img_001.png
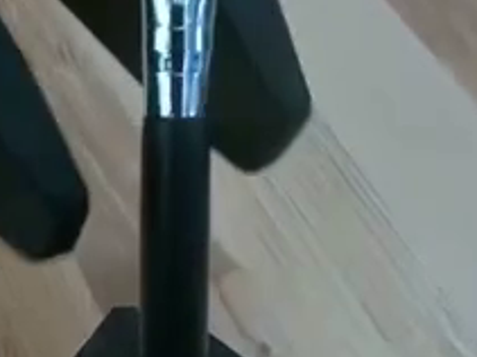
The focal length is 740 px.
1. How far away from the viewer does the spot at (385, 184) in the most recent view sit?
228 millimetres
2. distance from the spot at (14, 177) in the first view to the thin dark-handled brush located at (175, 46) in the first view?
23 millimetres
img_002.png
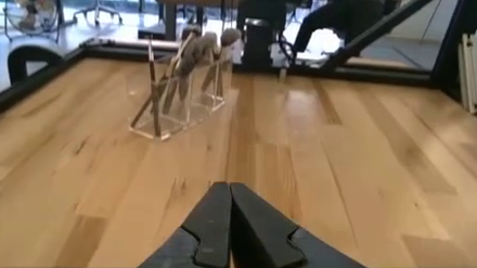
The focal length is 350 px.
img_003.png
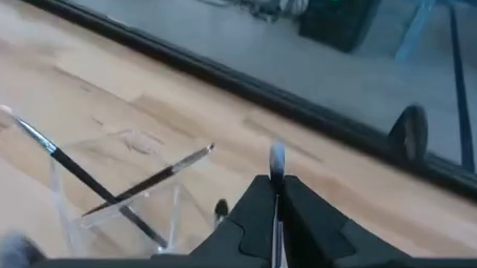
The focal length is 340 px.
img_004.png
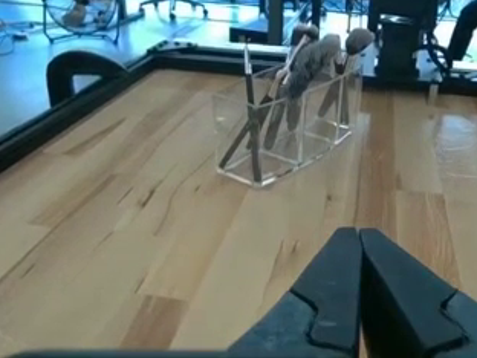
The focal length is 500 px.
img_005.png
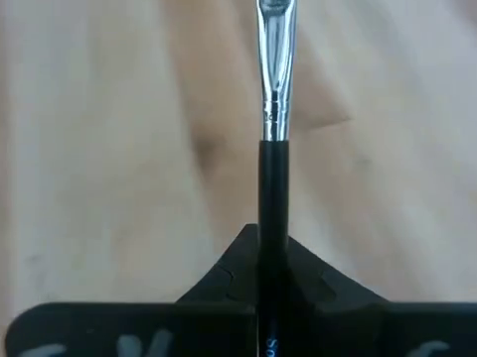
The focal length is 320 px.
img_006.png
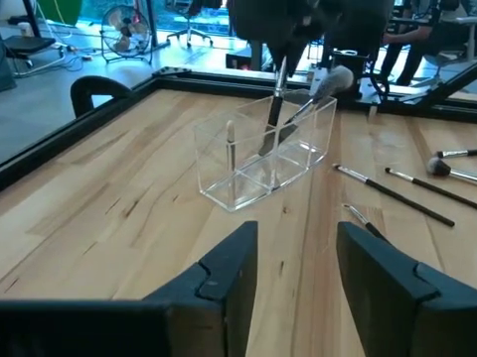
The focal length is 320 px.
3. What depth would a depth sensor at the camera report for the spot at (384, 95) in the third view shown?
2316 millimetres
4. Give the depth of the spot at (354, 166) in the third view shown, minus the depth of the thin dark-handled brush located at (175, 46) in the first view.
306 millimetres
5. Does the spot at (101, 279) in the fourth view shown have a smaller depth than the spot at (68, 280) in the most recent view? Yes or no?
No
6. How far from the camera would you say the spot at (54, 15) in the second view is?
3924 millimetres
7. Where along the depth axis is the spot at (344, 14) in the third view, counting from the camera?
2658 millimetres
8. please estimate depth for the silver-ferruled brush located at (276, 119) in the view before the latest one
78 millimetres
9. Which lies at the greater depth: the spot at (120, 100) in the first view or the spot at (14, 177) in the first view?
The spot at (120, 100) in the first view
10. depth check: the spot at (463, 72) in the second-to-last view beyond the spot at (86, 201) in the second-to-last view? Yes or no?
Yes
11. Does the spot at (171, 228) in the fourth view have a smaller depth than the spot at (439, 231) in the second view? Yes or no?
No
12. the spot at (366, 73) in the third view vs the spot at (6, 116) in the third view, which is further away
The spot at (366, 73) in the third view
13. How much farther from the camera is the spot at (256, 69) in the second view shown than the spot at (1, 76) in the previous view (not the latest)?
555 millimetres
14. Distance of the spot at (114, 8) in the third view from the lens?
2540 millimetres
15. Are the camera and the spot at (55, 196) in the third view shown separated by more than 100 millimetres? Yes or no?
Yes
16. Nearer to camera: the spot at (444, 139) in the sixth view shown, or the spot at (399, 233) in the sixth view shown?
The spot at (399, 233) in the sixth view shown
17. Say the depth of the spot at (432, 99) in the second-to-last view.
170 millimetres
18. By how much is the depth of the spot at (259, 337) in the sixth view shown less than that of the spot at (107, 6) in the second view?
3906 millimetres
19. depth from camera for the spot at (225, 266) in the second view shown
60 millimetres
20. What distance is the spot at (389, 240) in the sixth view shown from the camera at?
295 millimetres
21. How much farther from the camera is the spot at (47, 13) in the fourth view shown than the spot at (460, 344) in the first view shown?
4160 millimetres
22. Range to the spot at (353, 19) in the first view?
262 millimetres
